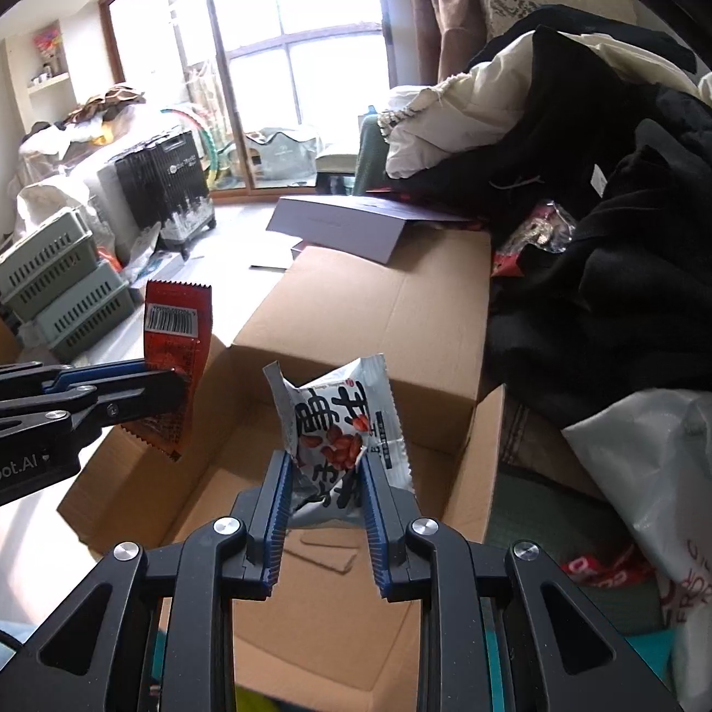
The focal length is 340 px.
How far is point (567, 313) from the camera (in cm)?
22.2
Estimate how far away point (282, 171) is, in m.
2.155
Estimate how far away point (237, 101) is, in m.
1.459
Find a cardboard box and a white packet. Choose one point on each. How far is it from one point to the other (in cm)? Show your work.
Cardboard box: pixel (325, 646), depth ≈ 20.1 cm
White packet: pixel (340, 416), depth ≈ 12.1 cm
Offset in the image plane ≈ 19.8 cm
Depth offset = 20.1 - 12.1 = 8.0 cm
Total distance = sqrt(offset in the image plane^2 + depth offset^2) = sqrt(19.8^2 + 8.0^2) = 21.4 cm
